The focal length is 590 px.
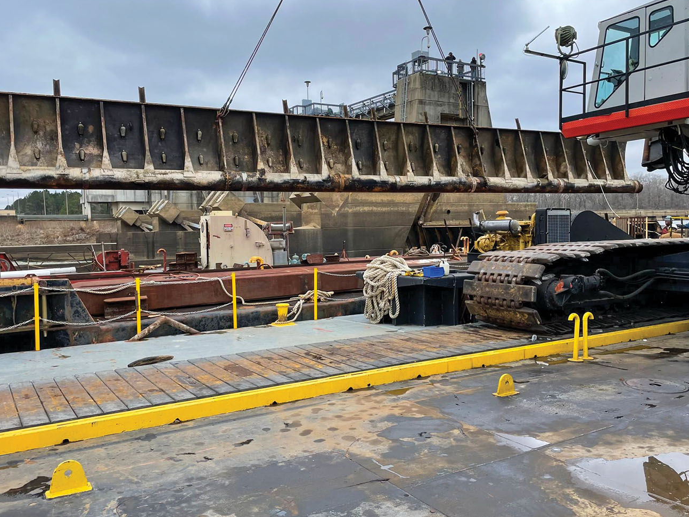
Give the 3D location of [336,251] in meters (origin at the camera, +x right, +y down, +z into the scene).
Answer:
(-0.34, -0.32, 25.27)

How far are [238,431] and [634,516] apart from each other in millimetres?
2725

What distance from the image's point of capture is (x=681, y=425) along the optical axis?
4.60 meters

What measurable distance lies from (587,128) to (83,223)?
1084 inches

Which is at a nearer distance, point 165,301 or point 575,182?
point 165,301

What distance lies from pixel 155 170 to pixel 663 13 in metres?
9.33

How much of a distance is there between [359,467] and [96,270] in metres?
15.4

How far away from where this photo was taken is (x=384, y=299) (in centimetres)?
930

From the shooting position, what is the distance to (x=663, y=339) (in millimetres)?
8197

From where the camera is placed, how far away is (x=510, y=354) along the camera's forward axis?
269 inches

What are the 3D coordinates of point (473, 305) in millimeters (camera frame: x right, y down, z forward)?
(1745, 644, 8084)

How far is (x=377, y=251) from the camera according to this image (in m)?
26.3

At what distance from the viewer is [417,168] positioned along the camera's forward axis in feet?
45.5

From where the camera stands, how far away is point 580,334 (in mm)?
7794

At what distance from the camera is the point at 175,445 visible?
425cm

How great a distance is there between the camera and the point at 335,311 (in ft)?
35.5

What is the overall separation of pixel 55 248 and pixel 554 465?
27.7 metres

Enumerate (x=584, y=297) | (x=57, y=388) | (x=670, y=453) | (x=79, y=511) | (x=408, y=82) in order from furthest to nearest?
(x=408, y=82) → (x=584, y=297) → (x=57, y=388) → (x=670, y=453) → (x=79, y=511)

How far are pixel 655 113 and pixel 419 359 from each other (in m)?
6.62

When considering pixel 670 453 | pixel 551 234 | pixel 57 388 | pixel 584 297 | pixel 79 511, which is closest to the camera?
pixel 79 511

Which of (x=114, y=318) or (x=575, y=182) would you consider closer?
(x=114, y=318)

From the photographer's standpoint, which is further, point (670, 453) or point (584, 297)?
point (584, 297)

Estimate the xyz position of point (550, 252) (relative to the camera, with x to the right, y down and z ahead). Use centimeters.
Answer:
(270, -8, 783)
